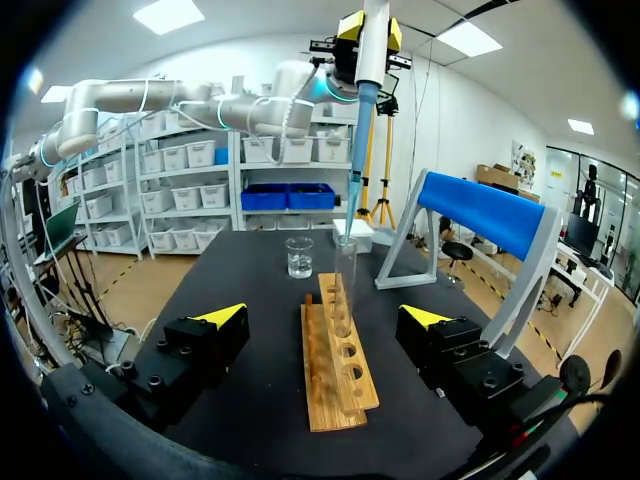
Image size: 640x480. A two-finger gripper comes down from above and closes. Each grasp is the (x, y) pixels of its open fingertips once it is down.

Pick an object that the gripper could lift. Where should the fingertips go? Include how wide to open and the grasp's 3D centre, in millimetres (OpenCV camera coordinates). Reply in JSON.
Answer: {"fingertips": [[281, 254], [316, 253]], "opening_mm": 82, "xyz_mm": [-59, 46, 493]}

